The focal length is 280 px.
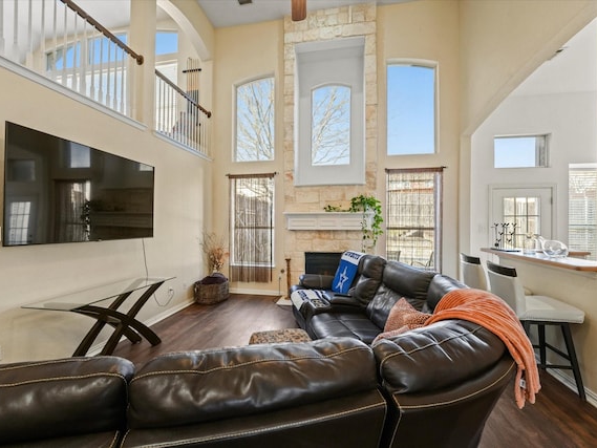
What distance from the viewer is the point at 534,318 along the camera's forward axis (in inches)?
88.5

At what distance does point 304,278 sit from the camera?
12.1 feet

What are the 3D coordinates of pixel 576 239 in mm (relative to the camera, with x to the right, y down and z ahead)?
(5010, 286, 5137)

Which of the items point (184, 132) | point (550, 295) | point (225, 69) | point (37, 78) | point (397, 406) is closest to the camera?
point (397, 406)

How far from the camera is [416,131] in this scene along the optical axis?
5024 mm

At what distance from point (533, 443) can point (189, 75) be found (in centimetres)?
714

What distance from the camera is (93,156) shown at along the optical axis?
8.28 feet

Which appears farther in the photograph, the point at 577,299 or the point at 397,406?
the point at 577,299

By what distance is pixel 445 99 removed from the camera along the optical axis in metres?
4.85

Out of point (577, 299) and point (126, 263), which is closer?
point (577, 299)

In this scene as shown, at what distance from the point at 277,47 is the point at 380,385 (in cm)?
590

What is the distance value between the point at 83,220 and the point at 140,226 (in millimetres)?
716

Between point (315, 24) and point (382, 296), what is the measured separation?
4.92 m

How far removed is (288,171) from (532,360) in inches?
174

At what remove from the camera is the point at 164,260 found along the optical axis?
384 cm

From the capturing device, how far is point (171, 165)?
4026 millimetres

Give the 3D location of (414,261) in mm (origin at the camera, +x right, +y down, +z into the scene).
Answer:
(2064, 675, 4980)

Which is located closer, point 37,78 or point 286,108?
point 37,78

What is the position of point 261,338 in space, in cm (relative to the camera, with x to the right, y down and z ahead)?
(-28, 86, 205)

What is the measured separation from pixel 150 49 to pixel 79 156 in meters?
2.09

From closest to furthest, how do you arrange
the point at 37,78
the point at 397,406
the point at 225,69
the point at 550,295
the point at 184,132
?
the point at 397,406 < the point at 37,78 < the point at 550,295 < the point at 184,132 < the point at 225,69

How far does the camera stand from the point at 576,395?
2175 millimetres

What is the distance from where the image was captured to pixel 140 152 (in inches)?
133
